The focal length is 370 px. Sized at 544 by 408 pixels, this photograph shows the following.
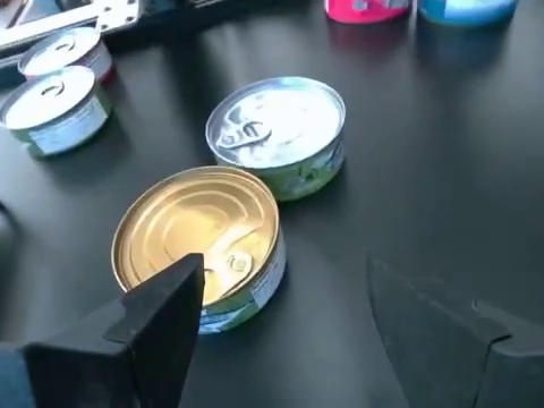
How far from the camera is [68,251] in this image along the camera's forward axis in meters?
0.227

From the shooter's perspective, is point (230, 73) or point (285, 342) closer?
point (285, 342)

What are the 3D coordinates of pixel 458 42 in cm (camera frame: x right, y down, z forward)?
(14.9, -13.0, 30.0)

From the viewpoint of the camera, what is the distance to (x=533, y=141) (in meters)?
0.222

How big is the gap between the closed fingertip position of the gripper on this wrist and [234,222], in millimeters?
74

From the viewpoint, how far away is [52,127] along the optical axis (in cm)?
28.1

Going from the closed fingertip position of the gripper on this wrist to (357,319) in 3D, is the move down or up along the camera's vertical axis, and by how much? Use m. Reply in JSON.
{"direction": "down", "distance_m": 0.033}

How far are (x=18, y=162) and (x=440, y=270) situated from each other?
12.78 inches

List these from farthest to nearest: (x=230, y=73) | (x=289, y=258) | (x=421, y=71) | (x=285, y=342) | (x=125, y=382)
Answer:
(x=230, y=73) → (x=421, y=71) → (x=289, y=258) → (x=285, y=342) → (x=125, y=382)

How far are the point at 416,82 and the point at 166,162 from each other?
0.194 meters

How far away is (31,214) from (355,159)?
230 mm

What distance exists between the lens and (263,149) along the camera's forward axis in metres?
0.210

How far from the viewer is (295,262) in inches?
7.71

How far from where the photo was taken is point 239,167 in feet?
0.664

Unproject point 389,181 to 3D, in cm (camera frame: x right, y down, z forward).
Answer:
(6.9, -1.3, 22.1)

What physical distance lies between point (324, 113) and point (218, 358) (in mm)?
146

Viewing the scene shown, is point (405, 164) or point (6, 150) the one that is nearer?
point (405, 164)

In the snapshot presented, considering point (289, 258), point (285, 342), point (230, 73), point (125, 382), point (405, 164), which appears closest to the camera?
point (125, 382)

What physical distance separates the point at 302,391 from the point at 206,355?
4.7 cm

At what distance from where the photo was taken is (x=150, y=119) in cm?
30.4

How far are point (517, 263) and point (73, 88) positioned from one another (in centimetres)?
33.3

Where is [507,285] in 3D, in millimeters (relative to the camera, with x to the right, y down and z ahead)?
(107, 37, 171)

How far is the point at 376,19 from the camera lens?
34.0 centimetres

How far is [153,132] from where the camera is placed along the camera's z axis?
0.293m

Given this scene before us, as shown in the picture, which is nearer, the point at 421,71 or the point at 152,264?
the point at 152,264

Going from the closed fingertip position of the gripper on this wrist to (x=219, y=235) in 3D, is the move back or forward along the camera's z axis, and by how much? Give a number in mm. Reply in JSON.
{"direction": "forward", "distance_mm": 65}

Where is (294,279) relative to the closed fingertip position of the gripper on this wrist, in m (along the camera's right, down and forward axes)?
(0.006, 0.019, 0.080)
